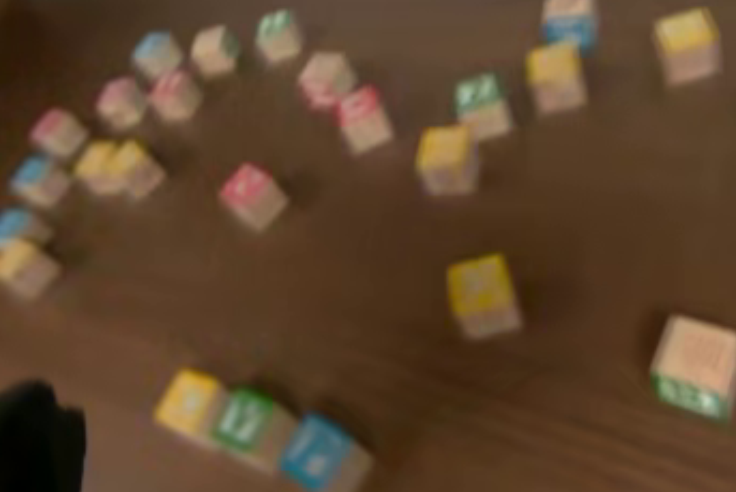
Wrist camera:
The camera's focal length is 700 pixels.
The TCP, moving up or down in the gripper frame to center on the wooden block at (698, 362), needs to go 13.6cm down.
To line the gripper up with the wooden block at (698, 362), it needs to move 13.0cm right.
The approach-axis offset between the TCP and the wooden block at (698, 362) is 17.5cm.
